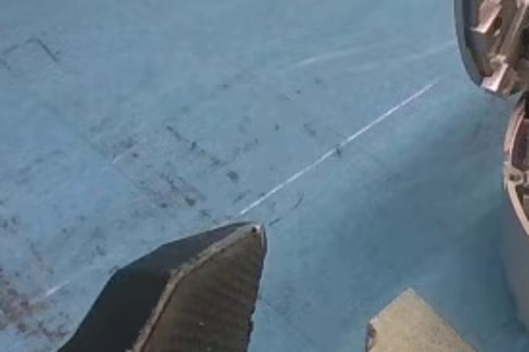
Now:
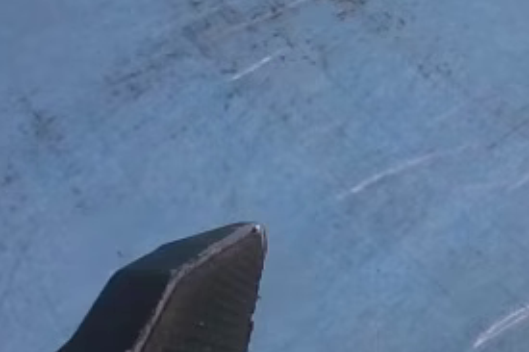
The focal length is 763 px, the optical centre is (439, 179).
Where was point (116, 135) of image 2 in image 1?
out of view
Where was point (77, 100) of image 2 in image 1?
out of view
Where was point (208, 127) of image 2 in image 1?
out of view
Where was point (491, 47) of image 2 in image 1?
out of view
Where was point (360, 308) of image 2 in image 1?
out of view
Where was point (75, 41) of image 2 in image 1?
out of view
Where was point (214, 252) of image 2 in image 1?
on the gripper
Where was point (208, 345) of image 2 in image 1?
on the gripper
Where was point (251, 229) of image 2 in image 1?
on the gripper
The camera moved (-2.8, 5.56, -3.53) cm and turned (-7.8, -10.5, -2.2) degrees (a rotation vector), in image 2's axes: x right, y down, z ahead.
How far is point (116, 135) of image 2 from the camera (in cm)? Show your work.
Match in image 1: out of view, so can't triangulate
Depth by eye ≈ 18.7 cm
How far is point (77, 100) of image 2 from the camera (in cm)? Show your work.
Match in image 1: out of view, so can't triangulate
Depth by eye ≈ 19.5 cm
